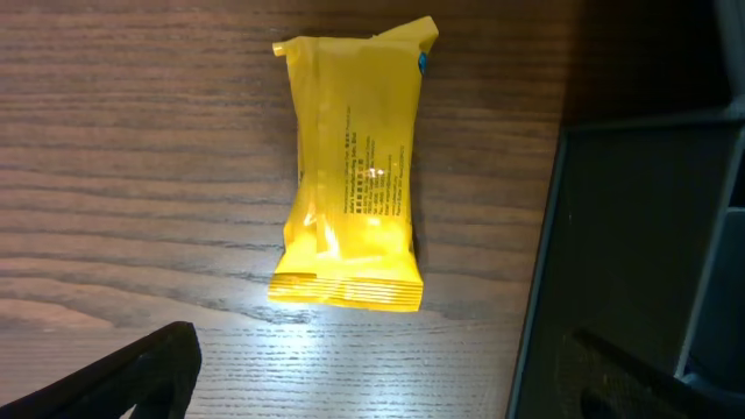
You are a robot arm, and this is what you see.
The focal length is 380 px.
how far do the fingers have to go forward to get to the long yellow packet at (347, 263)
6 cm
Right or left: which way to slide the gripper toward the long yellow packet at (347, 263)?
Left
